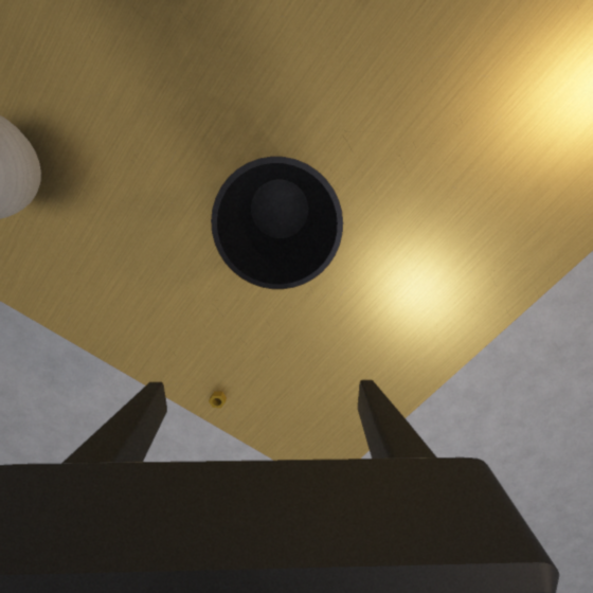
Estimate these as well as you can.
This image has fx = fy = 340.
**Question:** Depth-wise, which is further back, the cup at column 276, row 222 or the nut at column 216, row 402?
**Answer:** My answer is the nut.

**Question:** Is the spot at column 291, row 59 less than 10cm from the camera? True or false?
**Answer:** False

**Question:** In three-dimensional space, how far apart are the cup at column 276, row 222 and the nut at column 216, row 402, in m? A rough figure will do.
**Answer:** It comes to 0.17m.

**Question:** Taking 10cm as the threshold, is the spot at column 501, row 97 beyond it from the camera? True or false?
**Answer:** True

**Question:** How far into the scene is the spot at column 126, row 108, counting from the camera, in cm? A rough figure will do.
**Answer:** It's roughly 22cm from the lens.

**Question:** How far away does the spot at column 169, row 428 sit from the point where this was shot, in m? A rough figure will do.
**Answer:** About 1.22m.

